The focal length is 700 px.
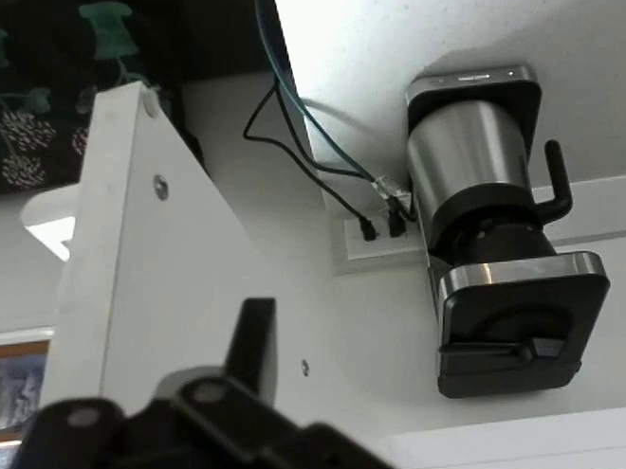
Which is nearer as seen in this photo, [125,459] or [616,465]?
[125,459]

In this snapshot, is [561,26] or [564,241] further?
[564,241]

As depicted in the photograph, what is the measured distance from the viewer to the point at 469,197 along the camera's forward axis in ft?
2.73

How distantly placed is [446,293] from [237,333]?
2.017ft

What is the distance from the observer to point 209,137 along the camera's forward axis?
1.32 m

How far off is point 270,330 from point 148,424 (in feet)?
0.12

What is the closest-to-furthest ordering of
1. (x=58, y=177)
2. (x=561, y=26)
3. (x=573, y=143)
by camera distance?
(x=561, y=26) < (x=573, y=143) < (x=58, y=177)

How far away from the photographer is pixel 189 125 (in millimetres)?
1339

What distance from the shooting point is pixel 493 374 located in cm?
85.6

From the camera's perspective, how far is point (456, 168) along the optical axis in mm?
867

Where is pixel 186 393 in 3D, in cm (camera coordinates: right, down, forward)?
(-2.1, 2.6, 11.5)

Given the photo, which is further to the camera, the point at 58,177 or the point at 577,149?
the point at 58,177

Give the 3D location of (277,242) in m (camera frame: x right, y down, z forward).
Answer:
(-0.059, 0.013, 1.174)

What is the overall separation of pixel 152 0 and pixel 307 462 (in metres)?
1.22

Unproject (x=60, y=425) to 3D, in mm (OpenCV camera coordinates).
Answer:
(-38, 29, 105)

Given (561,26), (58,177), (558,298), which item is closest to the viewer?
(558,298)

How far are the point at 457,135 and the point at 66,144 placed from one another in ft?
2.15

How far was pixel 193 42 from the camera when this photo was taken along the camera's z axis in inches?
50.70

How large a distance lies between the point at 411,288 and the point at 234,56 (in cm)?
57.1

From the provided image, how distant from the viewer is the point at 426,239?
0.89 metres

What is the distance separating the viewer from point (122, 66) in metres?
1.18

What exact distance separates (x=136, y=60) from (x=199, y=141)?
7.71 inches

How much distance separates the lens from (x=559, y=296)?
2.405 ft
